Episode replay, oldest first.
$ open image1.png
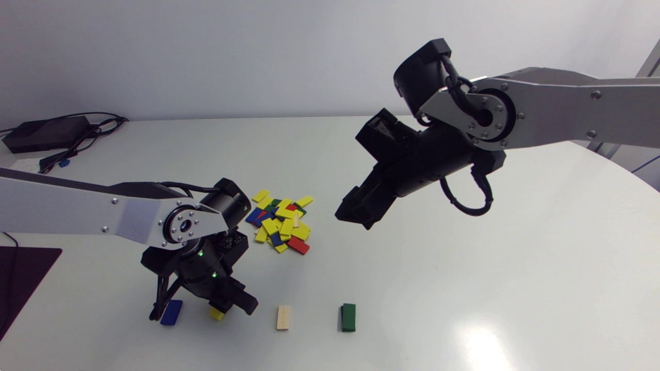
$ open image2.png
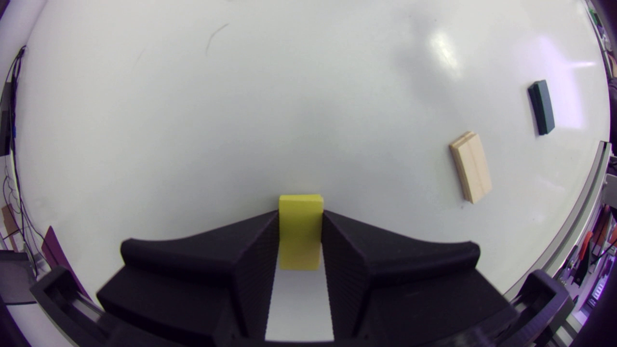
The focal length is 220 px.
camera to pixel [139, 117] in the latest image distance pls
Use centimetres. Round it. About 12 centimeters
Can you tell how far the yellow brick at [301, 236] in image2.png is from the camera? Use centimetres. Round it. About 13 centimeters
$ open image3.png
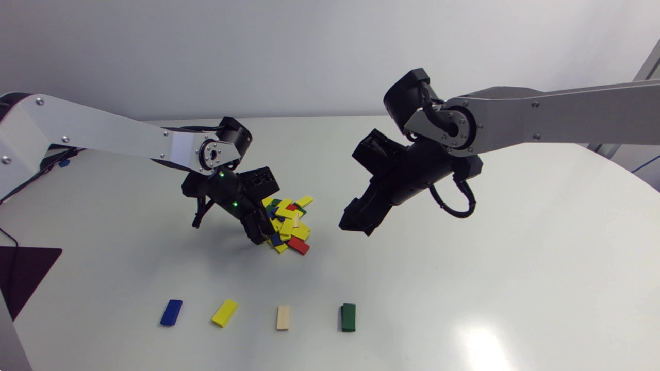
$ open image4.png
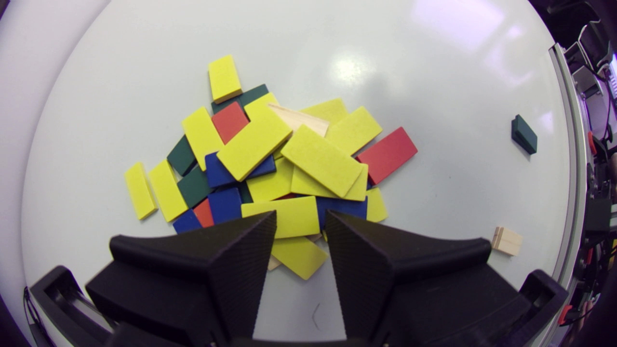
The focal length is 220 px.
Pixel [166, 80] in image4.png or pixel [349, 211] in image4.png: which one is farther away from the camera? Pixel [166, 80] in image4.png
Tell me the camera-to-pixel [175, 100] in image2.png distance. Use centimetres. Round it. About 11 centimeters
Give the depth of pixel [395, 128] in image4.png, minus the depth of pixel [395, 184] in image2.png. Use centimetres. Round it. 3 centimeters
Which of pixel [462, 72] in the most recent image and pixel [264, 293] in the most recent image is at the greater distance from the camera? Pixel [462, 72] in the most recent image
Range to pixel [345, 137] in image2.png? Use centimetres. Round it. About 11 centimeters
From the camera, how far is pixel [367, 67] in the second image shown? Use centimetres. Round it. About 10 centimeters
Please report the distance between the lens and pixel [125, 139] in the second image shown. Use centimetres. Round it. About 12 centimeters
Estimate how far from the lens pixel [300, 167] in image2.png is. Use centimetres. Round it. About 11 centimeters
